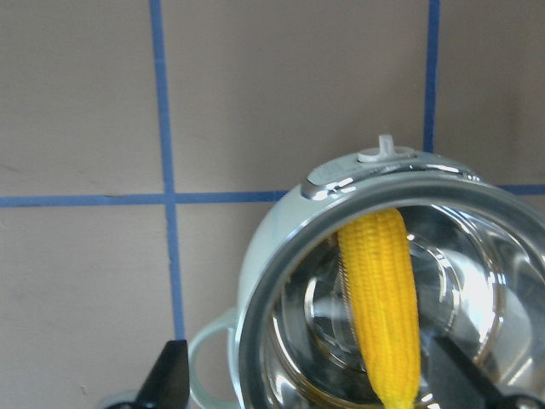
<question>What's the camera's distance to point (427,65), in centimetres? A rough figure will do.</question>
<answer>Roughly 34 centimetres.</answer>
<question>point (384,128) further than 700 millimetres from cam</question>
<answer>no</answer>
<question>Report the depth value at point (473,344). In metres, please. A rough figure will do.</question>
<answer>0.32 metres or so.</answer>
